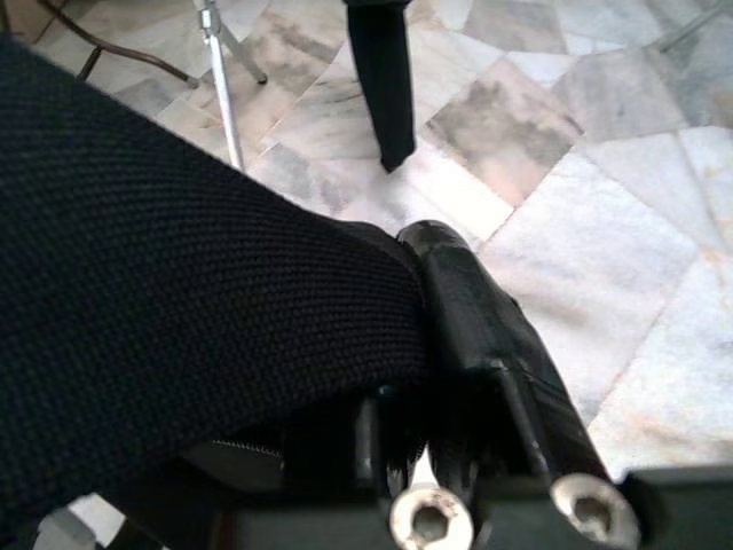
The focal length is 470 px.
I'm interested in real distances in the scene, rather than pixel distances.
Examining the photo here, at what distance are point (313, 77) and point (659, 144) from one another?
0.846 m

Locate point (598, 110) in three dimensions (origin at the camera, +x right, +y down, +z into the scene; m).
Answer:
(0.539, -0.376, 1.080)

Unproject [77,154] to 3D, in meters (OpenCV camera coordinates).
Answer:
(-0.039, -0.016, 0.062)

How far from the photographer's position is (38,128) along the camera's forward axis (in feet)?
0.200

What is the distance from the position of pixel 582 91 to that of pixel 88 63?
1196 mm

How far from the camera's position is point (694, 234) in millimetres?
885

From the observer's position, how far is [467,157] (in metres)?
1.024

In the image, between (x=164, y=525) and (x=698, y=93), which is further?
(x=698, y=93)

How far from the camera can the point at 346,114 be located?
113.1 centimetres

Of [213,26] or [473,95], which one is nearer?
[213,26]

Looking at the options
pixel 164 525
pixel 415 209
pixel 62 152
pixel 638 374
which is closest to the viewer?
pixel 62 152

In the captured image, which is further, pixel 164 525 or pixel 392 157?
pixel 392 157

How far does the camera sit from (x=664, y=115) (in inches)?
41.72

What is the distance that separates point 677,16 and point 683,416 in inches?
44.36

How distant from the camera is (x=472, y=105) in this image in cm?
111.7

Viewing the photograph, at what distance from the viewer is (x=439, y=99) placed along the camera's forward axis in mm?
1138

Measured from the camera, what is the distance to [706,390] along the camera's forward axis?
73.7 centimetres

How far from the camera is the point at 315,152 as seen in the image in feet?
3.495

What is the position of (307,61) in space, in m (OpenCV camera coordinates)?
(-0.167, -0.571, 1.257)

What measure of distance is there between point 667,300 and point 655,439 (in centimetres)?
25.1

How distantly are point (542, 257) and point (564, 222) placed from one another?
0.320 feet

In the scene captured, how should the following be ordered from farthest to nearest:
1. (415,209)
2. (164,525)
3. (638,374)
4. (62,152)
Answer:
(415,209) > (638,374) > (164,525) > (62,152)

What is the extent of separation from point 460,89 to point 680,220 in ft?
1.891
